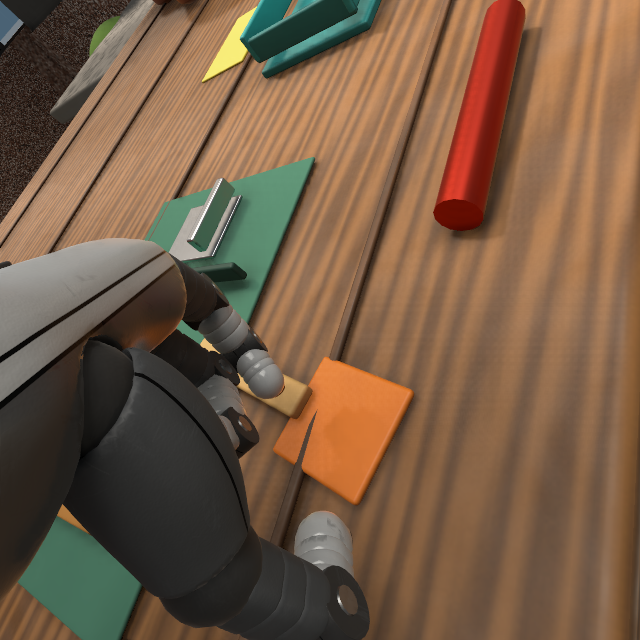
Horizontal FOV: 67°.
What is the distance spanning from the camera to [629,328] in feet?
0.53

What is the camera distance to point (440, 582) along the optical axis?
15.4cm

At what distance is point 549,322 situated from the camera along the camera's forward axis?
17.6cm

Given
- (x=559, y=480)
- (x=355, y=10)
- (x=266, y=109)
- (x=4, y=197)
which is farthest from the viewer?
(x=4, y=197)

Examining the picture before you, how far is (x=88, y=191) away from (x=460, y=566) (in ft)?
2.04

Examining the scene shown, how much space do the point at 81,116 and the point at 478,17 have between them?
0.84 meters

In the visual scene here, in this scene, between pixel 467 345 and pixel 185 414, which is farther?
pixel 467 345

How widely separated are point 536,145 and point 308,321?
0.14 meters

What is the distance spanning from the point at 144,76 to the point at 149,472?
2.771ft

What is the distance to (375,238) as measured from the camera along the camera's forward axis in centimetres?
24.9

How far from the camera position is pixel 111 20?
2010 millimetres

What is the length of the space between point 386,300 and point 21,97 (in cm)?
423.1

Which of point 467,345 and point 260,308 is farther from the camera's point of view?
point 260,308

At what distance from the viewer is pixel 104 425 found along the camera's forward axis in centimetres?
7.8

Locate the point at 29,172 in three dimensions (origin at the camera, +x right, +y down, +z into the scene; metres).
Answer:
(-2.123, -1.078, 3.505)

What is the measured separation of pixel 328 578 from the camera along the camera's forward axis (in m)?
0.12

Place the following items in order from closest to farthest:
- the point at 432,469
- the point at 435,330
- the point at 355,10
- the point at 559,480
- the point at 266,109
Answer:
the point at 559,480
the point at 432,469
the point at 435,330
the point at 355,10
the point at 266,109

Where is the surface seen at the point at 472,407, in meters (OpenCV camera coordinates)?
(0.056, 0.032, 0.177)

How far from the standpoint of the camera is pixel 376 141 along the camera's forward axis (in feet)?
0.98

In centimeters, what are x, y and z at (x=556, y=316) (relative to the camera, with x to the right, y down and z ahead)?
(8.7, -0.1, 17.6)

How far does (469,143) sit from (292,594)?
0.20 metres

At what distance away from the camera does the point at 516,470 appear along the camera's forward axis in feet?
0.52

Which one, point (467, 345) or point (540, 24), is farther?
point (540, 24)
